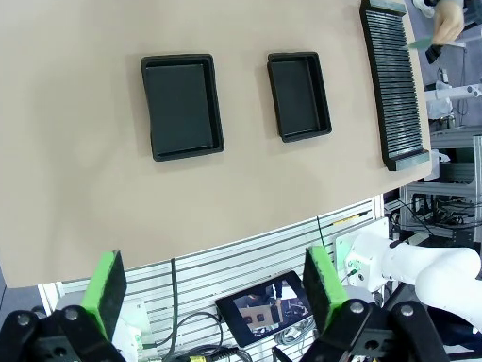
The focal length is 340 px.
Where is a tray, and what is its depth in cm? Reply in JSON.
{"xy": [179, 82], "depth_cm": 63.9}
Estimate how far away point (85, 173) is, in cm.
57.4
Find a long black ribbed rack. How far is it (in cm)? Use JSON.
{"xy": [404, 151], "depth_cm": 86.5}
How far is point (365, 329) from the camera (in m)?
0.091
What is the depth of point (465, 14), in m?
2.218
